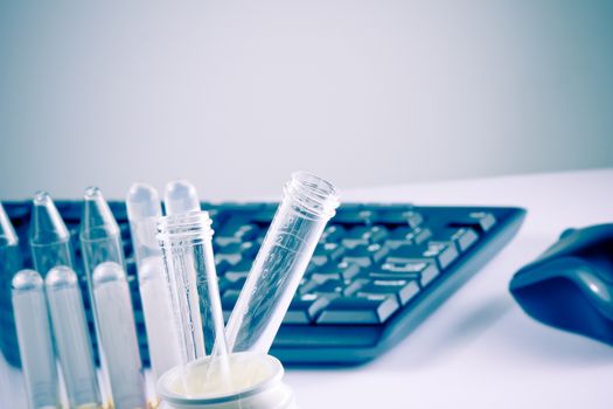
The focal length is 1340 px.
Q1. Which object lies further away from the lens, the keyboard key at 359,310 or the glass test tube rim at 312,195? Reply in plain English.
A1. Of the keyboard key at 359,310 and the glass test tube rim at 312,195, the one with the larger depth is the keyboard key.

Q2. Could you estimate how far the spot at 360,317 is from the camera in mm? Reply in plain English.
A2. The distance from the camera to the spot at 360,317 comes out to 515mm.

Q3. How far away does the spot at 203,320 sit from the point where this was shot in mm? Reply in plain English.
A3. The camera depth at the spot at 203,320 is 439mm.

Q4. I want to know how far the spot at 96,209 is from the camera. Answer in mm. Reply in plain English.
A4. The range from the camera to the spot at 96,209 is 486mm.

Q5. How far away does the spot at 420,264 sit from the point where this was shot in mm? Reply in plain English.
A5. In camera coordinates, the spot at 420,264 has a depth of 561mm.

